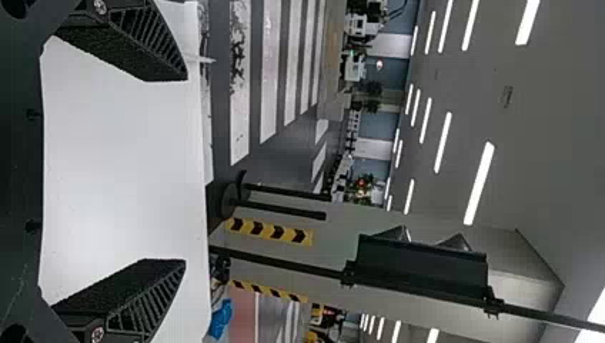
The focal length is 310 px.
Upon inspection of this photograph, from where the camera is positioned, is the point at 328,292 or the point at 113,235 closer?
the point at 113,235

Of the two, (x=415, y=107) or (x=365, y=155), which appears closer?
(x=415, y=107)

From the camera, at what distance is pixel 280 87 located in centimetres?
383.6

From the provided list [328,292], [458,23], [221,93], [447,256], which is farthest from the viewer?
[458,23]

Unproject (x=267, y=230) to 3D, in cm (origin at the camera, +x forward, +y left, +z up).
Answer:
(274.2, 31.1, -53.7)

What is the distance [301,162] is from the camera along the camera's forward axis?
594.0 cm

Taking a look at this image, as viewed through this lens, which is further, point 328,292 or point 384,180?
point 384,180

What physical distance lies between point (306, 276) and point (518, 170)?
7.878 ft

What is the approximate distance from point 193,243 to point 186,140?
0.260 metres

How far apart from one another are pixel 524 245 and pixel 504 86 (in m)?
2.026

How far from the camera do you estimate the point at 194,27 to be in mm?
626

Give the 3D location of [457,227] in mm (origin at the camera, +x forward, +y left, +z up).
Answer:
(2954, -1482, -555)

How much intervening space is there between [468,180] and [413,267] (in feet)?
10.872

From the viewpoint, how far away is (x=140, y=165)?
0.539 metres

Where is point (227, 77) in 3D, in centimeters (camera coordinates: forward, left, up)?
(243.4, 59.1, 72.6)

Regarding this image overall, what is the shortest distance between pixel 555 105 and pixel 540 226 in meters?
1.069

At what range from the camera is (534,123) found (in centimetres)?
297.3

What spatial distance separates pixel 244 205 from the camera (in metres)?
2.679

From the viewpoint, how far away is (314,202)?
3.388 metres

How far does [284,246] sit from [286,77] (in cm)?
224.7

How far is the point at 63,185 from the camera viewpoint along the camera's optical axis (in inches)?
15.83

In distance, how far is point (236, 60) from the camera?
8.312 ft

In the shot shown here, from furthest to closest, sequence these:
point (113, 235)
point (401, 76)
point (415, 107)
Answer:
1. point (401, 76)
2. point (415, 107)
3. point (113, 235)
